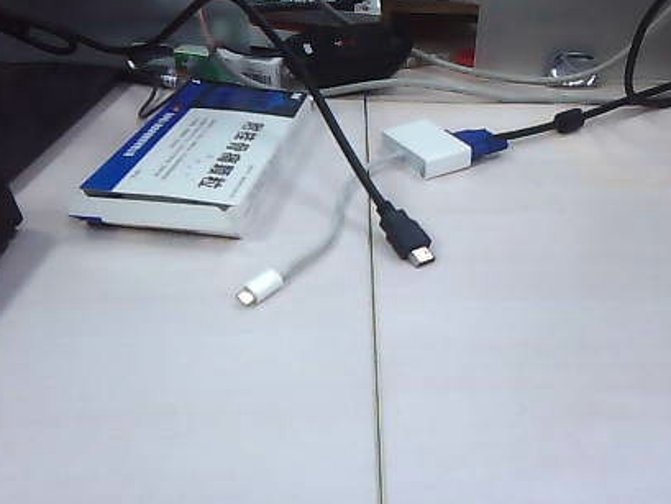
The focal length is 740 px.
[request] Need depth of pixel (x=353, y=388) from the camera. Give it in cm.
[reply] about 33 cm
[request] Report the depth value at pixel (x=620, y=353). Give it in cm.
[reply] about 35 cm
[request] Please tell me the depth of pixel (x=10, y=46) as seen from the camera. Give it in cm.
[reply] about 64 cm
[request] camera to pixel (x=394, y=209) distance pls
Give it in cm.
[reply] about 44 cm
